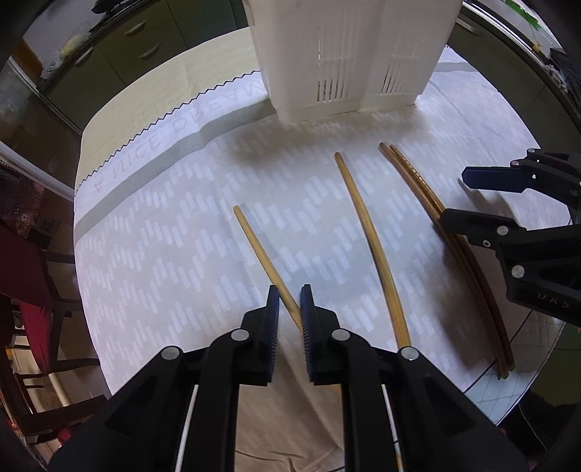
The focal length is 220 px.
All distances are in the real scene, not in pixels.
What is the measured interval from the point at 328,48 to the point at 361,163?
0.275 feet

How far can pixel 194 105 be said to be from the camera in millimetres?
178

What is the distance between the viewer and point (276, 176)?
150 millimetres

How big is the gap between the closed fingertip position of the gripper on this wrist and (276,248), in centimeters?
3.1

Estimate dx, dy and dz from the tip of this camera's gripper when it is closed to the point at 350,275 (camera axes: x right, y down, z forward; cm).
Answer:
(3.8, -1.2, 0.0)

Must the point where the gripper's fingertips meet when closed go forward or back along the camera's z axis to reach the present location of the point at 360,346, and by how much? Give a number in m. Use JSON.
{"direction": "back", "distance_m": 0.060}

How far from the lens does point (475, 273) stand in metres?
0.12

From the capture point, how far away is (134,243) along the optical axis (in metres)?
0.15

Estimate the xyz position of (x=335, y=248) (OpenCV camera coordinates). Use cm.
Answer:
(2.9, 0.6, 13.5)

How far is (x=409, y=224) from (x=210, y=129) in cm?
17.4

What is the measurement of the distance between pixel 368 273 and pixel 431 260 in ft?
0.16

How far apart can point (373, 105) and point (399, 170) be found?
6.3 cm

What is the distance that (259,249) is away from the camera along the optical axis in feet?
0.46

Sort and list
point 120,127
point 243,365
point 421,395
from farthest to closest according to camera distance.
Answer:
point 120,127
point 243,365
point 421,395

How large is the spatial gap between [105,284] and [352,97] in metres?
0.26

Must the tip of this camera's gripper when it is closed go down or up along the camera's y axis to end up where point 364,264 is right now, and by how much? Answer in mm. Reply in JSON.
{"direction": "up", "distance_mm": 19}

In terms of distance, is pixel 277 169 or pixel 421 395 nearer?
pixel 421 395

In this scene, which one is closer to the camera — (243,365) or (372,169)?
(243,365)

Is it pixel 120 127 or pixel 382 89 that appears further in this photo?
pixel 120 127

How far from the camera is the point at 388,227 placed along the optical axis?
136 mm

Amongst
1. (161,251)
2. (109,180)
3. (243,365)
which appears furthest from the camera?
(109,180)

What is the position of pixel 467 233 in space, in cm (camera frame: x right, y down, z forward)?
(11.2, -0.3, 10.7)

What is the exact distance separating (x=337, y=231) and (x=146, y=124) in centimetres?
22.2

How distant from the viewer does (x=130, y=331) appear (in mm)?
132

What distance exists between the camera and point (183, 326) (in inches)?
5.15

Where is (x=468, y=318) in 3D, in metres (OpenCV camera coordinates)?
(0.131, 0.058, 0.115)

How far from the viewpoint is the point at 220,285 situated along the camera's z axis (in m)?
0.14
